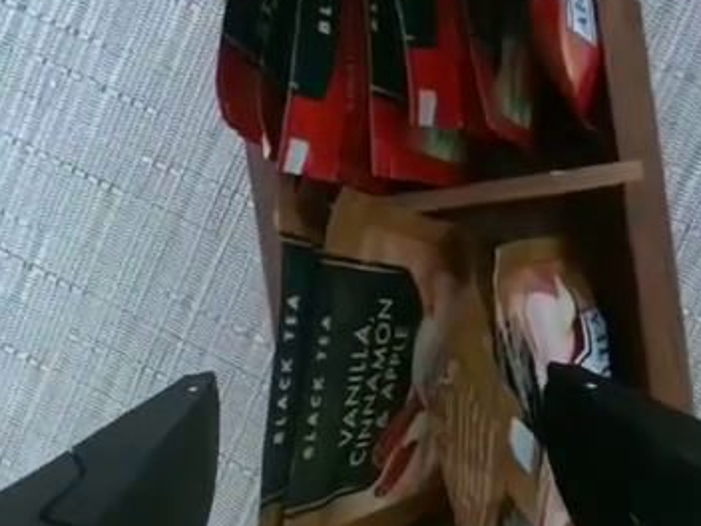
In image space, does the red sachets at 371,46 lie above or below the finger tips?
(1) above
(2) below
1
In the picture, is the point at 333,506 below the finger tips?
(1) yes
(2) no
1
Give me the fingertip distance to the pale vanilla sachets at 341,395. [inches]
0.3 in
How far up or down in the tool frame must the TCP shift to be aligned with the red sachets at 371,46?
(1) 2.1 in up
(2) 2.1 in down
1
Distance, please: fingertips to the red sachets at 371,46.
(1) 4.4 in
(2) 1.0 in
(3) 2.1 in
3
